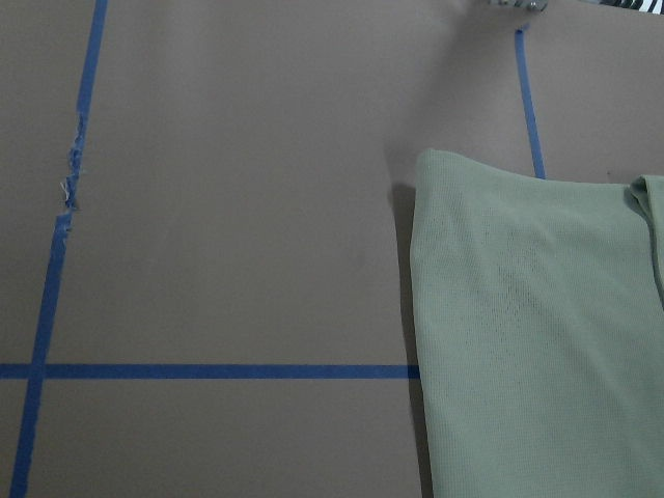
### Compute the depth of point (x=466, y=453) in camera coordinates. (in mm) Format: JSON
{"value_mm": 345}

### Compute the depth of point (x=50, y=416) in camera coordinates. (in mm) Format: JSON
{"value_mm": 311}

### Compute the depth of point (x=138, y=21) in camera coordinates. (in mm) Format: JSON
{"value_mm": 418}

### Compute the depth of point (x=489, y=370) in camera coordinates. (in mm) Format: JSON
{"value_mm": 370}

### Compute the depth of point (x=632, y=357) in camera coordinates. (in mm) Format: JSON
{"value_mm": 398}

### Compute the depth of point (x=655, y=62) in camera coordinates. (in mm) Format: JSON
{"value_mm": 520}

